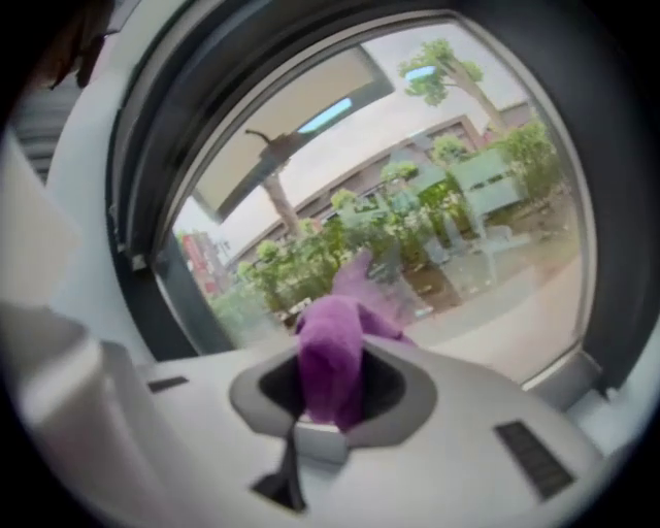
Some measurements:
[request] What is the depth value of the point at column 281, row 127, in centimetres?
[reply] 36.4 cm
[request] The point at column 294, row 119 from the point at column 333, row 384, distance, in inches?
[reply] 21.9 in
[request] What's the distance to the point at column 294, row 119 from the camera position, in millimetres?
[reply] 350 mm
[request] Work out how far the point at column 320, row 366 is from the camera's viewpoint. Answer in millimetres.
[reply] 68 mm
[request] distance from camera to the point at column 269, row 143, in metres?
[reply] 0.390 m
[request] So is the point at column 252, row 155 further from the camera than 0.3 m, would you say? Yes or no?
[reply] yes
